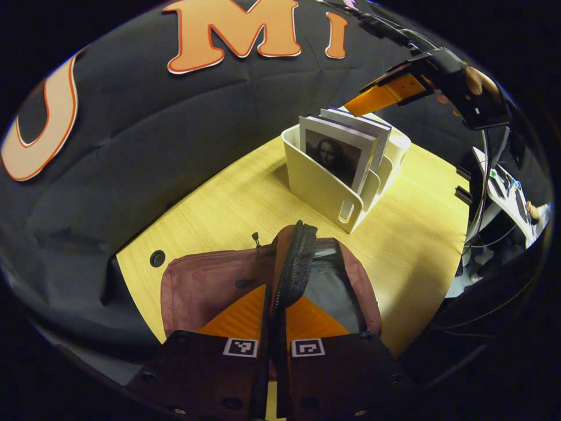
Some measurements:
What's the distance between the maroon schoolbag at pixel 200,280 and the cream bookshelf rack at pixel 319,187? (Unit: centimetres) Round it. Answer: 33 cm.
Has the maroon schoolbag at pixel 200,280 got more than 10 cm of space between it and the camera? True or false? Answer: True.
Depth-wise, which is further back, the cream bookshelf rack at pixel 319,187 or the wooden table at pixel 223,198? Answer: The wooden table.
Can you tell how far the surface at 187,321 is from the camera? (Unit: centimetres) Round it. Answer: 24 cm.
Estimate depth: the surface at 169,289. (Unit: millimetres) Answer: 264 mm.
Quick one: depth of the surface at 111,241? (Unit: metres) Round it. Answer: 0.37 m.
